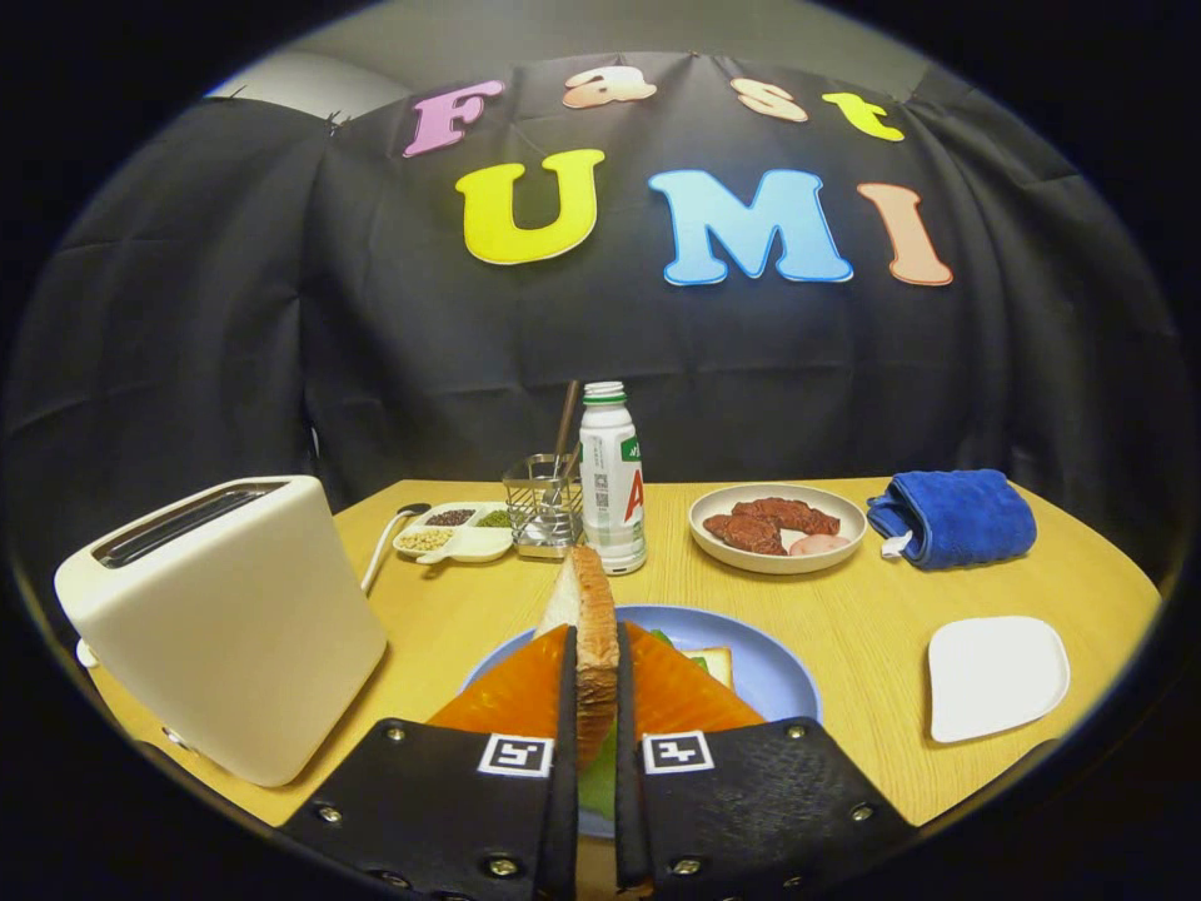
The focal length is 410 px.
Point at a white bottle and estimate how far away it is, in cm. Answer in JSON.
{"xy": [613, 482], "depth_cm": 37.3}
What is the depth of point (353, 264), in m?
0.716
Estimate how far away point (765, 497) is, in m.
0.523
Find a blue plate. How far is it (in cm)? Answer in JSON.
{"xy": [771, 663], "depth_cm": 21.4}
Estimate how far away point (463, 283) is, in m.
0.717
